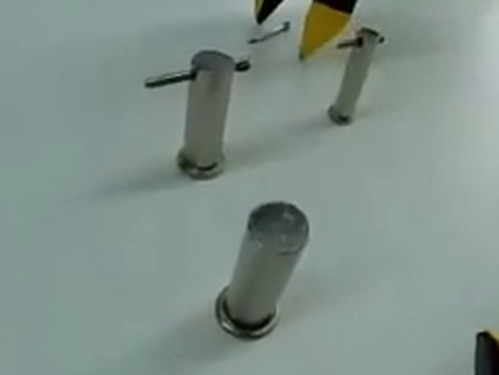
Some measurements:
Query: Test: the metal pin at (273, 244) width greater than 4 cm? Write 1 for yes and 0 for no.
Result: 0
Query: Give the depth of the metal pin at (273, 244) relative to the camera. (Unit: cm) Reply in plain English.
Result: The photo places the metal pin at (273, 244) at a depth of 12.7 cm.
